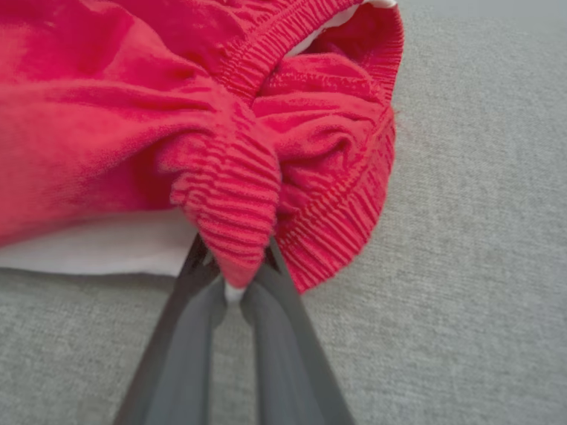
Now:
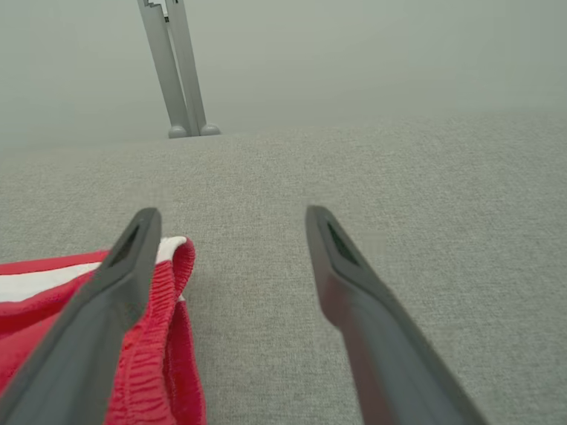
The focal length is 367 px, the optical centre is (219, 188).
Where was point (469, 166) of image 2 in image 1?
out of view
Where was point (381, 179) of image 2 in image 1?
[518, 54]
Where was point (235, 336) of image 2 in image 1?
hidden
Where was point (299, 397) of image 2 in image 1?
[406, 277]
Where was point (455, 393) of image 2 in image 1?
on the gripper
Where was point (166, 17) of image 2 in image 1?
out of view
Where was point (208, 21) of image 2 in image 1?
out of view
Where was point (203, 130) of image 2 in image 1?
out of view
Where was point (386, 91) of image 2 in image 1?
out of view
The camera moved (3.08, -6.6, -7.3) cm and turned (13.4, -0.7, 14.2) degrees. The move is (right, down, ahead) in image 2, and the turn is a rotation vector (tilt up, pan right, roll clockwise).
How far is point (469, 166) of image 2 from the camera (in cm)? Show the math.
Same point in image 1: out of view, so can't triangulate
Depth ≈ 31.2 cm
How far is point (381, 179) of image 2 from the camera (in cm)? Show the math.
Same point in image 1: (518, 54)
Lens distortion: too large to triangulate
Depth ≈ 31.0 cm
